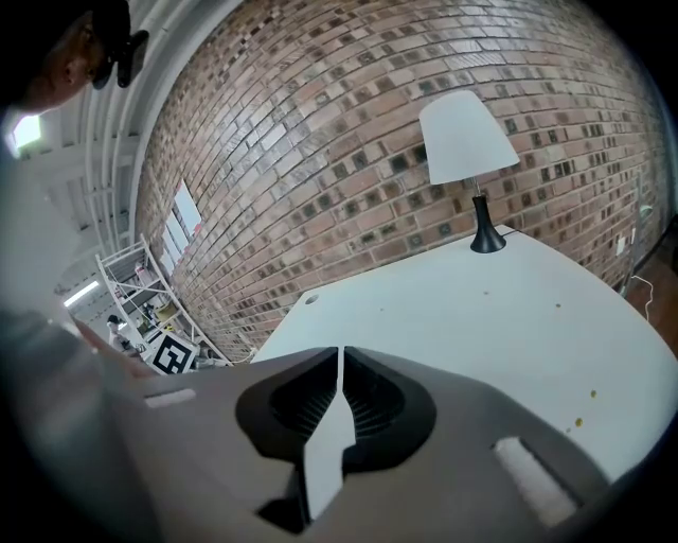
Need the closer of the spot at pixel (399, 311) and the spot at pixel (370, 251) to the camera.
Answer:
the spot at pixel (399, 311)
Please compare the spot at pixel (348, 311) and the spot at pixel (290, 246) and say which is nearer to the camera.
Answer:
the spot at pixel (348, 311)
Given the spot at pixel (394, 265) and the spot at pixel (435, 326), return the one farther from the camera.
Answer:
the spot at pixel (394, 265)
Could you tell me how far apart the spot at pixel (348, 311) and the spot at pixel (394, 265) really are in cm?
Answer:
22.6 cm
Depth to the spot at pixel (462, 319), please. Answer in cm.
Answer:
22.1 cm
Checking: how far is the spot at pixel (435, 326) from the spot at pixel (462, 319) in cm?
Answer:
4.6 cm
